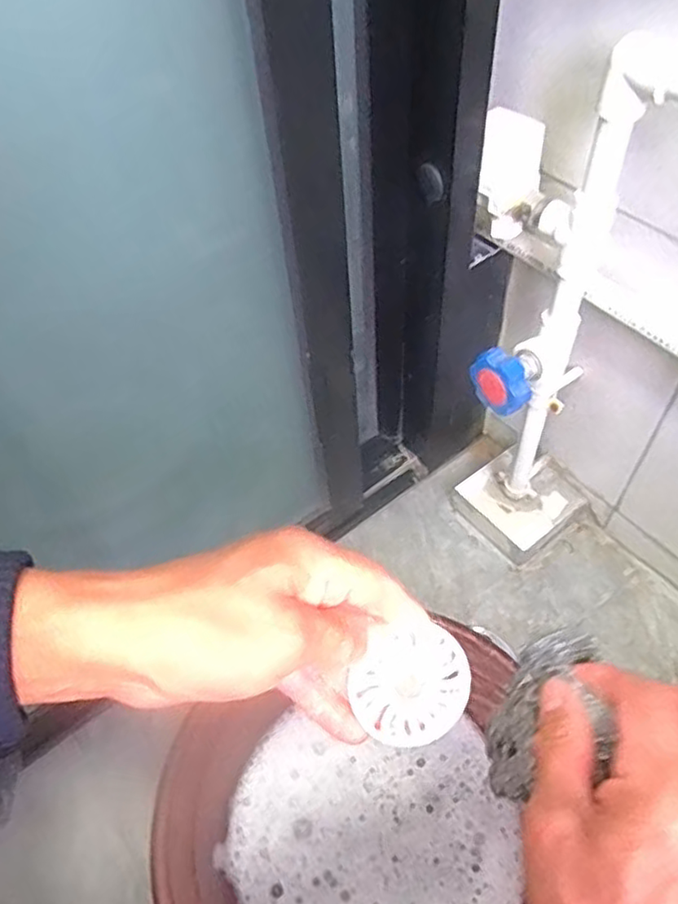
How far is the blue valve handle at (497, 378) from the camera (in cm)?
52.8
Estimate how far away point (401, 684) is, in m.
0.31
